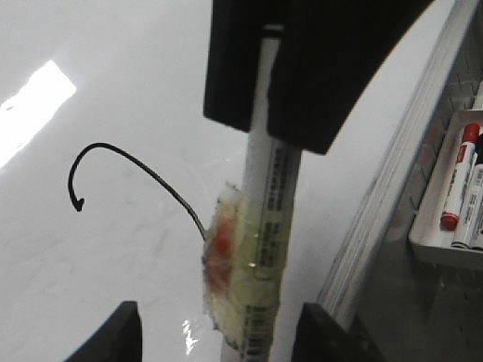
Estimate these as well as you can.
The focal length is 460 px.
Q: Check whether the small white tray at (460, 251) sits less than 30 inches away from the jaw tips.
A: Yes
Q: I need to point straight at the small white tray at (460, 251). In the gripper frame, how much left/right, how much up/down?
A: Right: 8.6 inches, down: 4.3 inches
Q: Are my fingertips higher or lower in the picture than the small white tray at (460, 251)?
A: Lower
